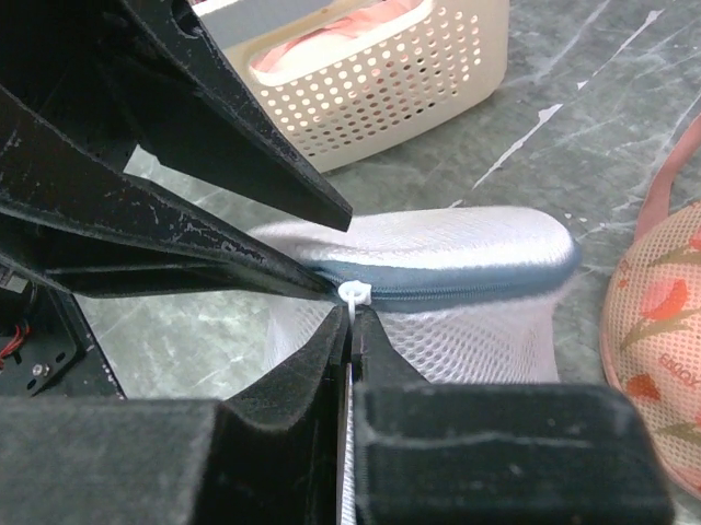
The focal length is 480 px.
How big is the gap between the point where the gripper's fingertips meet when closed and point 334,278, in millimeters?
15

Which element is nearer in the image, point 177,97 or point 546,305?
point 177,97

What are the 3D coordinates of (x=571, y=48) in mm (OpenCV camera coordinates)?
(187, -181, 390)

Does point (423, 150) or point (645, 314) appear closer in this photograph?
point (645, 314)

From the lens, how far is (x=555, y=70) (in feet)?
1.270

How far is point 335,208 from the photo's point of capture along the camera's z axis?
156mm

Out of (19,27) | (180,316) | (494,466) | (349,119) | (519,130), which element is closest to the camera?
(494,466)

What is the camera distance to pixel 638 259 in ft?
0.956

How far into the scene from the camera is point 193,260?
14.0cm

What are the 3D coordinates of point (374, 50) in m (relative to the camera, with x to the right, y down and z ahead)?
(0.015, -0.133, 0.297)

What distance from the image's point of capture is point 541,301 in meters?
0.155

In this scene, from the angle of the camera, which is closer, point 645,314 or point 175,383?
point 645,314

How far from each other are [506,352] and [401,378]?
81mm

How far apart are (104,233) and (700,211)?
1.025 feet

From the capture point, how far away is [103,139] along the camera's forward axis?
0.142m

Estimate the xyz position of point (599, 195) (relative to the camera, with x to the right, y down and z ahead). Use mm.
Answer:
(185, -50, 342)

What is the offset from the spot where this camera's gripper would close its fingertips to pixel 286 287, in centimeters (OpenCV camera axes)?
(-2.1, -1.0, 0.1)

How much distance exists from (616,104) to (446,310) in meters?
0.311

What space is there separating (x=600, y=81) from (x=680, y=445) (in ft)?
0.904

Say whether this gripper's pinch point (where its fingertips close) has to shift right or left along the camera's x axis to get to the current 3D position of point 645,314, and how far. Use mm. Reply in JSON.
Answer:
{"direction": "right", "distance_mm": 177}

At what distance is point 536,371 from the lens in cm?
16.1

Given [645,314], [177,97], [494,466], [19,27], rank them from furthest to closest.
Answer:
[645,314], [177,97], [19,27], [494,466]

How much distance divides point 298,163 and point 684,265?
0.247 meters

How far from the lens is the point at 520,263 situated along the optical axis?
0.151 meters

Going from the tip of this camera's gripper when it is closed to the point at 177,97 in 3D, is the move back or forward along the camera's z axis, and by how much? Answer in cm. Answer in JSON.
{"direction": "back", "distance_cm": 2.1}

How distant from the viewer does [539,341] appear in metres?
0.163

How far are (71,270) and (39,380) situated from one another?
0.375 m
